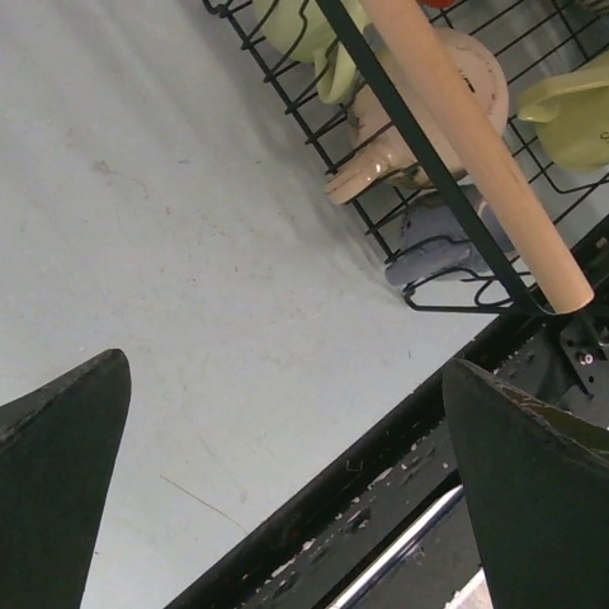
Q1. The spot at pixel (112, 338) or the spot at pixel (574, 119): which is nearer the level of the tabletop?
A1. spot at pixel (112, 338)

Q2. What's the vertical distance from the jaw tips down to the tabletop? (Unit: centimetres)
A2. 23.9

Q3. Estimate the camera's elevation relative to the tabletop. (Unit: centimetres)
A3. 38.1

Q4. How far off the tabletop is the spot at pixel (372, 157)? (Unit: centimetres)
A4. 7.4

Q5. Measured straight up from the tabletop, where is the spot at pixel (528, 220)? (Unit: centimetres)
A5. 19.6

